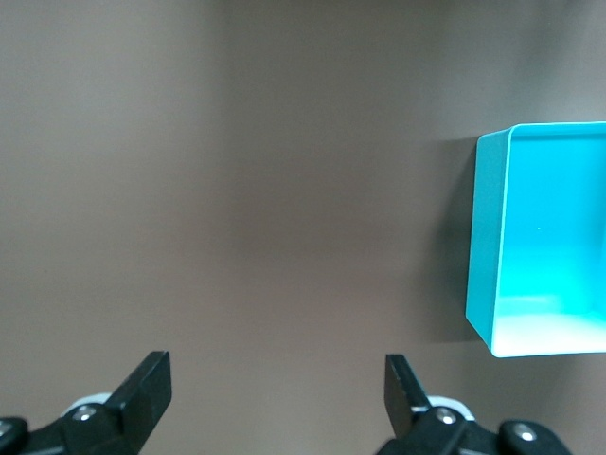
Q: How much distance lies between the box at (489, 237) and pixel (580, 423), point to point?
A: 44.7 centimetres.
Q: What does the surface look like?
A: It is a plain, smooth, greyish-brown surface with soft shadows.
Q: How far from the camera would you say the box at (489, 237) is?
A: 52.5 centimetres.
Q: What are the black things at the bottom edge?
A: Gripper fingers
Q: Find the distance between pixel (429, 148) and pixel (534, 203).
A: 19.7 centimetres.
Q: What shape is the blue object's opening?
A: It looks rectangular with slightly rounded corners, though it is cut off by the photo's edge.
